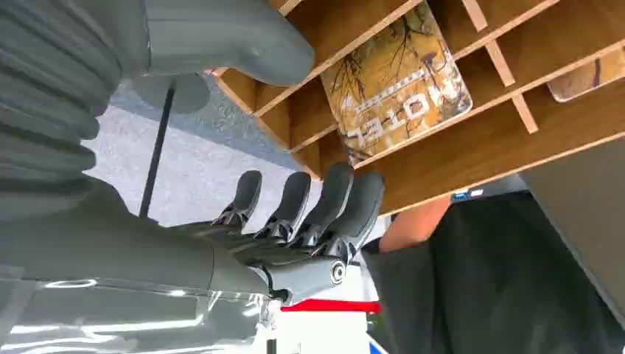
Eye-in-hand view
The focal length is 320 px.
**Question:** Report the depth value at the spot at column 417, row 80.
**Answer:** I'd estimate 11.4 centimeters.

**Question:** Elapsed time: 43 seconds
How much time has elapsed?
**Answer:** 43 seconds have elapsed.

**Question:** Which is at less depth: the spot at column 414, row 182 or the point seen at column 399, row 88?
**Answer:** The point seen at column 399, row 88 is the nearer one.

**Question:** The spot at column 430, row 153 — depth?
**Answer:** It's 16.3 centimeters away.

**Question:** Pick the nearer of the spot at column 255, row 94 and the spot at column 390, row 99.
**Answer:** The spot at column 390, row 99 is closest.

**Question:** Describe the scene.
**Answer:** A dark robotic hand with several fingers reaches out near a wooden shelf unit with compartments. A yellowish-brown item with large white lettering sits in one of the compartments. Below the shelf, part of a person in dark clothing is visible, with a greyish floor to the left.

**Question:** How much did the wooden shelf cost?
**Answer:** Can't tell from the photo.

